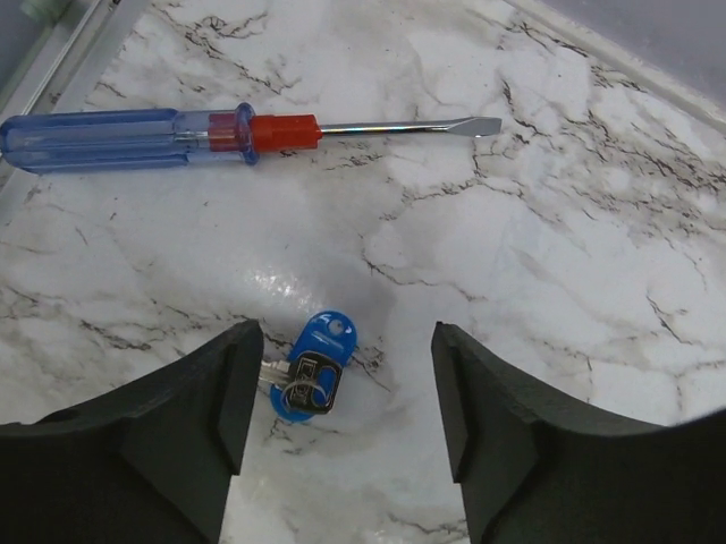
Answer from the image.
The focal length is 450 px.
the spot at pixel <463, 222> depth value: 7.5 inches.
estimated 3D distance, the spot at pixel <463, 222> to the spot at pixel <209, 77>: 4.9 inches.
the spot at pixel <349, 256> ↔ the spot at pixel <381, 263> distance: 0.5 inches.
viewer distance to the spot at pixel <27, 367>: 7.1 inches.
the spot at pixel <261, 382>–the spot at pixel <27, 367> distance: 3.8 inches.
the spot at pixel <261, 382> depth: 7.2 inches.
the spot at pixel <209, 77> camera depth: 7.3 inches.
